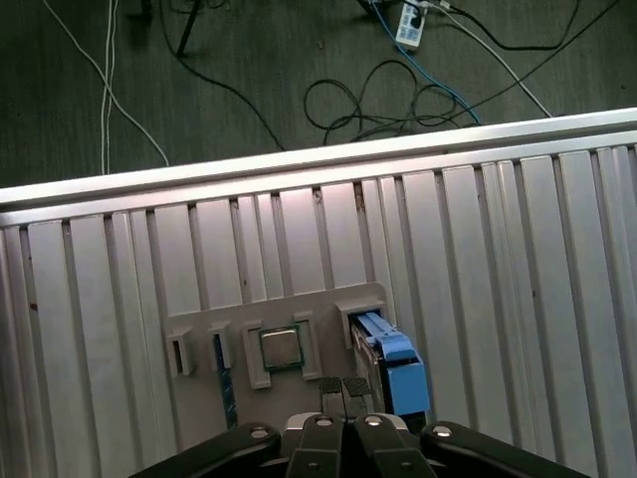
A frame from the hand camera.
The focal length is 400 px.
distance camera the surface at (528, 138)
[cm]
Estimated at 39.0 centimeters.

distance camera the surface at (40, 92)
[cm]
Estimated at 120.0 centimeters.

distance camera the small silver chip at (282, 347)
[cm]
Estimated at 35.4 centimeters.

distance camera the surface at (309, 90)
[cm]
Estimated at 122.6 centimeters.

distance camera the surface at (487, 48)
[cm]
Estimated at 125.5 centimeters.

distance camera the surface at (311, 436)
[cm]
Estimated at 10.6 centimeters.

